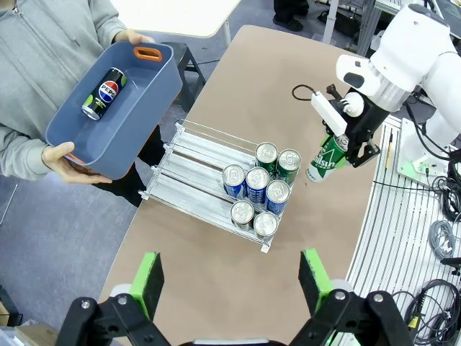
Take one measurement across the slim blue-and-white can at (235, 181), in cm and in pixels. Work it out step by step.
True span ≈ 4.7 cm
Edge pixels: (223, 181), (245, 181)
Span in the image = 245 - 223 = 22 px
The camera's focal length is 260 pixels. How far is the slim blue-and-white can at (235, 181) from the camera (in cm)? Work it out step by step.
Depth = focal length × true span / span in the image = 260 × 4.7 / 22 = 55.5 cm
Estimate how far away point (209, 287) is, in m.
0.619
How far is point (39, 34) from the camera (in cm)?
38.3
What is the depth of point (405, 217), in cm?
74.9
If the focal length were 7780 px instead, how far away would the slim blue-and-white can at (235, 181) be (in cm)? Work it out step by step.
Depth = focal length × true span / span in the image = 7780 × 4.7 / 22 = 1662.1 cm
